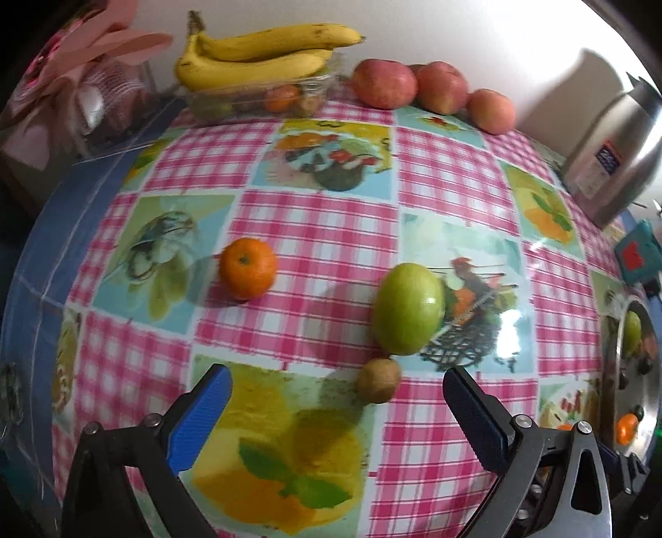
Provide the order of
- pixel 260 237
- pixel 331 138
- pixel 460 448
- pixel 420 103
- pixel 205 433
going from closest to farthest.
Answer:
1. pixel 205 433
2. pixel 460 448
3. pixel 260 237
4. pixel 331 138
5. pixel 420 103

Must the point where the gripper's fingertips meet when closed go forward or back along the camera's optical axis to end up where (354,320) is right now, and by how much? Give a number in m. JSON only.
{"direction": "forward", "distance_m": 0.022}

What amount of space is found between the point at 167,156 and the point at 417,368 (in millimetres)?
306

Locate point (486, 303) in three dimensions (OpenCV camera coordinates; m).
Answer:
(0.109, 0.008, 0.161)

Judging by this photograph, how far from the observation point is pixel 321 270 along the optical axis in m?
0.163

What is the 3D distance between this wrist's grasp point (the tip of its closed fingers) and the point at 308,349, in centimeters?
2.1

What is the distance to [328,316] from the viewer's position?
0.153 meters

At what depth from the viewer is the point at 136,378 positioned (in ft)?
0.418

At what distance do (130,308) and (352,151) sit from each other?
22.7 cm

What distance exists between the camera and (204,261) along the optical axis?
161 millimetres

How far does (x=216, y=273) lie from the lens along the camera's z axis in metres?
0.159

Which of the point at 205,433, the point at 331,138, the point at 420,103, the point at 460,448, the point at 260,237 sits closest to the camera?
the point at 205,433

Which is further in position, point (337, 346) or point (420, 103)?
point (420, 103)

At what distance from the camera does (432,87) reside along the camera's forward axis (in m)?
0.222

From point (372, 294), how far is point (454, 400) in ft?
0.274

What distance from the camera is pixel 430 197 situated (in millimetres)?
190

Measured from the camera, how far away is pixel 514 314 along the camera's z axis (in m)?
0.158

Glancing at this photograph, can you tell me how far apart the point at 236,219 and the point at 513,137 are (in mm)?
397

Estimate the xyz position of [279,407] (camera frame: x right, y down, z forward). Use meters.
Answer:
(-0.032, 0.066, 0.131)

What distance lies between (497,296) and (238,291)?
0.585 feet

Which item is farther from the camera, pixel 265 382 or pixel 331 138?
pixel 331 138

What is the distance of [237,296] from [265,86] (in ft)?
0.703

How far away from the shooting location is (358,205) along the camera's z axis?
18.2 centimetres

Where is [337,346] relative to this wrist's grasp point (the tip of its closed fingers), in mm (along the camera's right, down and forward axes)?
(1, -3, 16)

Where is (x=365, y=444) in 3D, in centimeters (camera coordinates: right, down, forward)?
(1.7, 8.7, 12.6)

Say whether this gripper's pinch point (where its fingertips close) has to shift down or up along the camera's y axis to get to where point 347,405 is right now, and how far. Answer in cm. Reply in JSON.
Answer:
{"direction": "down", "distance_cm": 3.0}
